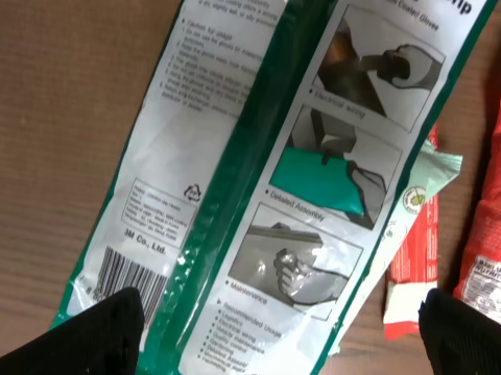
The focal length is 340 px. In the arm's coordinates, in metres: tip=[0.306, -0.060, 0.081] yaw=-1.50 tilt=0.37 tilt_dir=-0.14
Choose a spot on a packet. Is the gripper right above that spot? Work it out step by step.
Packet: at (242, 259)
Where the gripper would land: (266, 249)
Gap right in the picture ~ -0.010 m
Gap up in the picture ~ -0.006 m
Picture right, in the arm's axes = (cos(yaw), sin(yaw)) = (cos(-1.50), sin(-1.50)) = (0.071, -0.997)
Picture up, in the arm's axes = (-sin(yaw), cos(yaw)) = (0.997, 0.071)
Move = gap right * picture right + gap up * picture up = -0.010 * (0.071, -0.997) + (-0.006) * (0.997, 0.071) = (-0.007, 0.010) m
Target = tip + move = (0.306, -0.060) + (-0.007, 0.010) = (0.299, -0.050) m
Length of the move = sqrt((-0.007)**2 + 0.010**2) = 0.012 m
Lined up (within 0.02 m)? 0.012 < 0.02, so yes
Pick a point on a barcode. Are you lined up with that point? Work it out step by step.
Barcode: at (122, 275)
Where the gripper would land: (266, 249)
Gap right in the picture ~ -0.069 m
Gap up in the picture ~ -0.018 m
Picture right, in the arm's axes = (cos(yaw), sin(yaw)) = (cos(-1.50), sin(-1.50)) = (0.071, -0.997)
Picture up, in the arm's axes = (-sin(yaw), cos(yaw)) = (0.997, 0.071)
Move = gap right * picture right + gap up * picture up = -0.069 * (0.071, -0.997) + (-0.018) * (0.997, 0.071) = (-0.023, 0.068) m
Target = tip + move = (0.306, -0.060) + (-0.023, 0.068) = (0.283, 0.008) m
Length of the move = sqrt((-0.023)**2 + 0.068**2) = 0.072 m
Lined up (within 0.02 m)? 0.072 >= 0.02, so no
